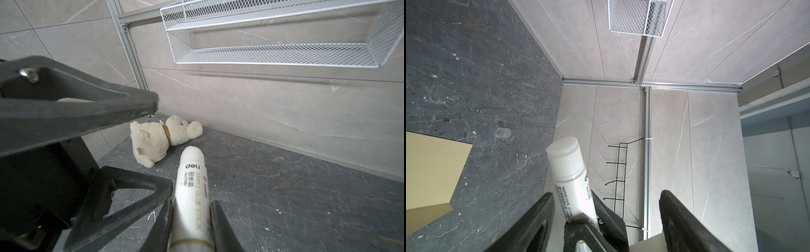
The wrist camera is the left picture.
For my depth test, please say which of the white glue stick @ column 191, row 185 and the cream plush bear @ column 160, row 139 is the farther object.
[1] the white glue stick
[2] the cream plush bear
2

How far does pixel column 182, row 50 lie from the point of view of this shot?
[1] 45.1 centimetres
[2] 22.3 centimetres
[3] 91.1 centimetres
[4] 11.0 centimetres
1

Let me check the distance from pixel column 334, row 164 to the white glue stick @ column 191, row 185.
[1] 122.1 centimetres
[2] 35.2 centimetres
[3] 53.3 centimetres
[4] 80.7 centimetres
3

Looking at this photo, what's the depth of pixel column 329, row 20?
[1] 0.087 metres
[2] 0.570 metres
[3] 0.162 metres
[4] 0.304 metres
4

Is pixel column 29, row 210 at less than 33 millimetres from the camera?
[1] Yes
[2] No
2

